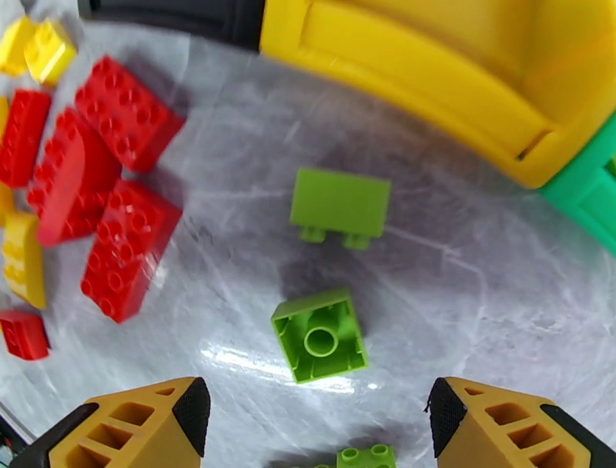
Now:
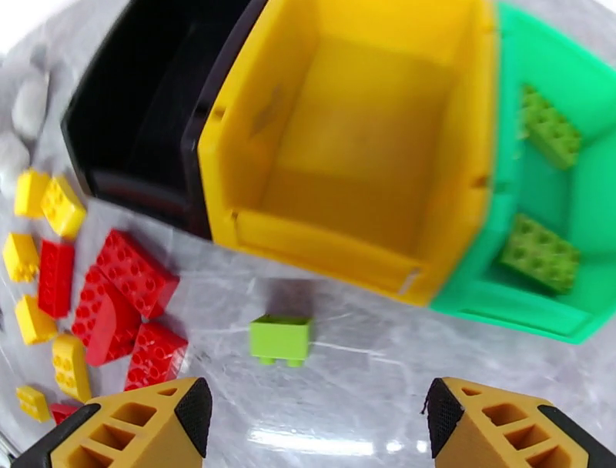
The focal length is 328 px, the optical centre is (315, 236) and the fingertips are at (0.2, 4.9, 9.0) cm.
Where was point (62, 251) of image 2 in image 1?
[35, 98]
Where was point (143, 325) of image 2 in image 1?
[122, 182]
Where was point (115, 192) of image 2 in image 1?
[122, 3]
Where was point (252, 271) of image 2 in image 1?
[296, 112]
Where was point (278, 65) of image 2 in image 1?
out of view
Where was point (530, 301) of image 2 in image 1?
out of view
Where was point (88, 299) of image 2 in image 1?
[54, 151]
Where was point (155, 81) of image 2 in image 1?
out of view
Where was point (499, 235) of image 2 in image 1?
out of view
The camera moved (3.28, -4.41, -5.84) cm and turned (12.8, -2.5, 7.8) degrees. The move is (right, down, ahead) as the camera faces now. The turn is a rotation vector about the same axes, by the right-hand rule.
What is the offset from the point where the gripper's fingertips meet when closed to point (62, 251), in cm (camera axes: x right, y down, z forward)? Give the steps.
Same point in image 1: (35, 98)
Lens distortion: too large to triangulate
Depth ≈ 20.3 cm
Right of the camera ≈ -20.8 cm
Down from the camera ≈ 1.2 cm
Offset = (right, down, depth) - fingertips = (-20.8, 1.2, 20.3) - (0.2, 4.9, 9.0) = (-21.0, -3.7, 11.3) cm
Between the fingers? no
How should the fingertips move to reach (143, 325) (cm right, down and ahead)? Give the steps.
Same point in image 1: (122, 182)
Lens distortion: too large to triangulate
Depth ≈ 18.8 cm
Right of the camera ≈ -11.5 cm
Down from the camera ≈ 5.9 cm
Offset = (right, down, depth) - fingertips = (-11.5, 5.9, 18.8) - (0.2, 4.9, 9.0) = (-11.7, 1.0, 9.8) cm
Between the fingers? no
